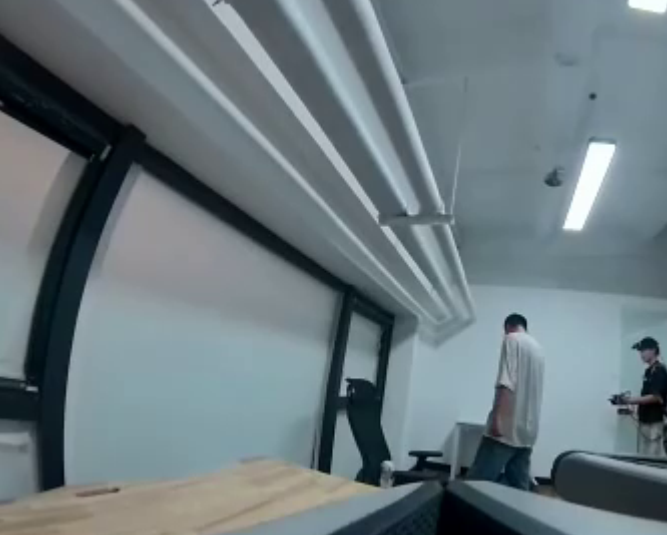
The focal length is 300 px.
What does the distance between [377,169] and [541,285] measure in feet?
10.329

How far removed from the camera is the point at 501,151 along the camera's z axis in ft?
8.345

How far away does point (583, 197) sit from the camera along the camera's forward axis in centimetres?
198.2

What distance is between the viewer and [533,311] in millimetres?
3175

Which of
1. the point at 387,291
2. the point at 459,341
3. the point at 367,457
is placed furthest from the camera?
the point at 459,341

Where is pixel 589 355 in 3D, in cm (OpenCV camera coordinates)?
(298.1, 95.2, 259.1)

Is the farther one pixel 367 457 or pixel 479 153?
pixel 479 153

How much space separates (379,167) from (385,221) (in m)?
0.383

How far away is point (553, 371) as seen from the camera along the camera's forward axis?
274.3cm

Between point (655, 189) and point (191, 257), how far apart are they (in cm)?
400.8

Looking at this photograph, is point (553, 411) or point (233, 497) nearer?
point (233, 497)

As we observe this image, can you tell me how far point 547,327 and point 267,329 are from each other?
10.583 feet

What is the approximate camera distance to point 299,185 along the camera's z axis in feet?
4.747

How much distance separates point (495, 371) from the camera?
3.098 meters

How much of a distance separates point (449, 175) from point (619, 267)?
2.623 m

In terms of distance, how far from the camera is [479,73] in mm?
1862

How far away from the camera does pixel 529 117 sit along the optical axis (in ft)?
6.960

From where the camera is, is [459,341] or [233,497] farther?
[459,341]

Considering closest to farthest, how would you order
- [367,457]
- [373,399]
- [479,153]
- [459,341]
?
[367,457]
[373,399]
[479,153]
[459,341]

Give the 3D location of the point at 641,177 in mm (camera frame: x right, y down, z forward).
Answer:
(2911, -1136, 2024)

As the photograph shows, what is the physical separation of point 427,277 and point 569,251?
8.034 feet

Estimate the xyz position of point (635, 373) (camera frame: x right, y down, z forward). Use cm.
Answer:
(346.7, 111.8, 219.1)

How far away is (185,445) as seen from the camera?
123.6cm
